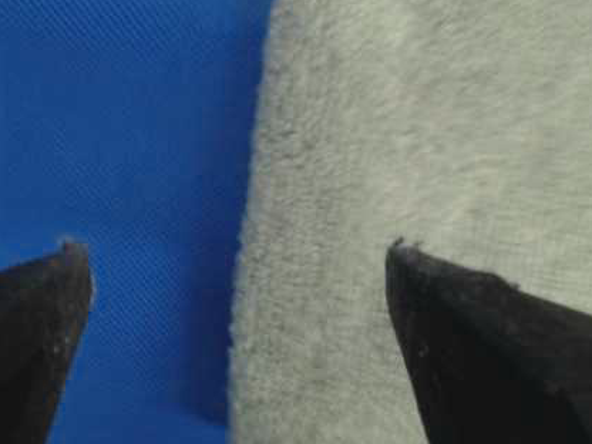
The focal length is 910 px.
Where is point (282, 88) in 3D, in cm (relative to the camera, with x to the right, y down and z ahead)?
(-0.3, -2.5, 17.3)

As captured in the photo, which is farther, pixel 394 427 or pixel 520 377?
pixel 394 427

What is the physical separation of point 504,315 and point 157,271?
93 millimetres

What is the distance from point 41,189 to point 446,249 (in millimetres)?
84

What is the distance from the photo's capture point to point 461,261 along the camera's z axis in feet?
0.579

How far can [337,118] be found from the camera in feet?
0.565

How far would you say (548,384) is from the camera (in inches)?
3.83

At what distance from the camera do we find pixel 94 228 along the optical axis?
192mm

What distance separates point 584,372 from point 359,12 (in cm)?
8.8

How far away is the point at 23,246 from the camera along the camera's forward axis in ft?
0.634

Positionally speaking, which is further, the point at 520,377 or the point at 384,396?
the point at 384,396

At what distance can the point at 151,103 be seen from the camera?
7.15 inches

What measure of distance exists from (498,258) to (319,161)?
0.039 meters

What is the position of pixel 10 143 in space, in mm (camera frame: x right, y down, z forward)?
(-59, -16, 185)

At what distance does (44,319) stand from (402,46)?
0.080m

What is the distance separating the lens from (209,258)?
19.4 centimetres

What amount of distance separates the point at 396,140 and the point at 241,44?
35 millimetres

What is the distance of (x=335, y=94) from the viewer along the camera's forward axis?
0.171 m

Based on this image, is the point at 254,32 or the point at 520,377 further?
the point at 254,32

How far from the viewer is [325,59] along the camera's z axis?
169 millimetres

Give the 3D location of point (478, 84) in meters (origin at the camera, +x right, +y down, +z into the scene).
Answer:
(0.033, -0.025, 0.168)
